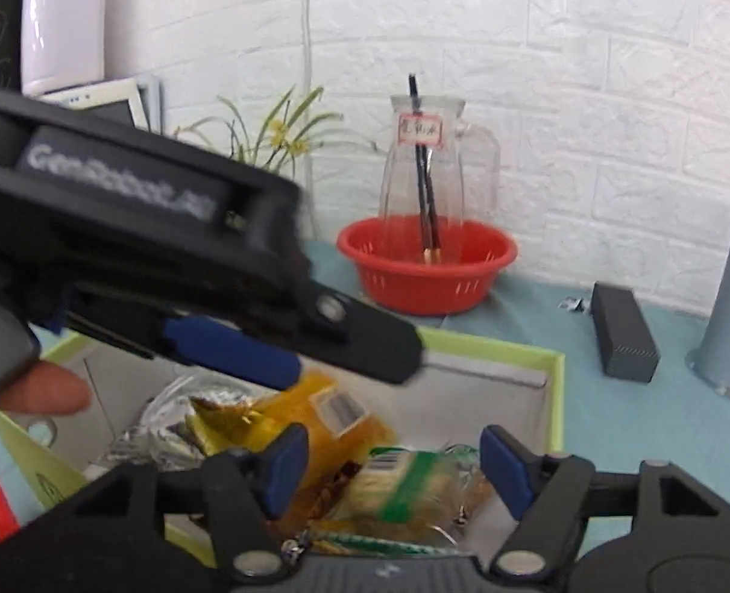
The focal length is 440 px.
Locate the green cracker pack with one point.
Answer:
(408, 484)

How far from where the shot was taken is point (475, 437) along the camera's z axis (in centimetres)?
25.1

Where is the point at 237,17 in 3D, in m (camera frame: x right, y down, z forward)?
(-0.193, -0.416, 0.557)

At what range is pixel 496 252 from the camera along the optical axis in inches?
18.96

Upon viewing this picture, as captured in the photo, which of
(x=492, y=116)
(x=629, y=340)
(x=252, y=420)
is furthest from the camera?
(x=492, y=116)

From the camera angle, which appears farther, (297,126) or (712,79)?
(297,126)

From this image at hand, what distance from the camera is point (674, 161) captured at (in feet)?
1.33

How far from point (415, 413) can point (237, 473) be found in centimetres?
19.2

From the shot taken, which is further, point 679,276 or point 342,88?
point 342,88

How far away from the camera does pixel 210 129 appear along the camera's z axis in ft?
2.11

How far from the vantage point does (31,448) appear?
0.15 m

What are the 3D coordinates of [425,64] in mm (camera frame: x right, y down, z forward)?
(69, -282, 490)

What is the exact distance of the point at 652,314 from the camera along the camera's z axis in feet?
1.49

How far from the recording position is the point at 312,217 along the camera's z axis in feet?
2.09

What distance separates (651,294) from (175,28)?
0.81m

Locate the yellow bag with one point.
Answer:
[330, 405]

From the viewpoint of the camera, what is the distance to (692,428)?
0.27 meters

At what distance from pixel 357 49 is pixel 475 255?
30.2 cm

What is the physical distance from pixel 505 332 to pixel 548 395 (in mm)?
224
